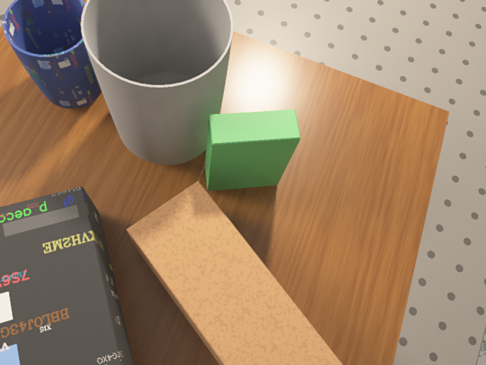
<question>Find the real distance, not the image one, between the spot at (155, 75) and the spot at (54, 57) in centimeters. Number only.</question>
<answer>10.7</answer>
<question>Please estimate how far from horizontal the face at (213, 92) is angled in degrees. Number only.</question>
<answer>89</answer>
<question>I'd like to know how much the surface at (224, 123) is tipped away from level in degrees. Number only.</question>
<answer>0</answer>
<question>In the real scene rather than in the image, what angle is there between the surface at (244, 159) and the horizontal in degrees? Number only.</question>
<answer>90</answer>
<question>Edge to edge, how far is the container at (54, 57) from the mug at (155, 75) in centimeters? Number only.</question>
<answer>1.4</answer>
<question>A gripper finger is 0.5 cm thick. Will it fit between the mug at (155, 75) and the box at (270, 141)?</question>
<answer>yes</answer>
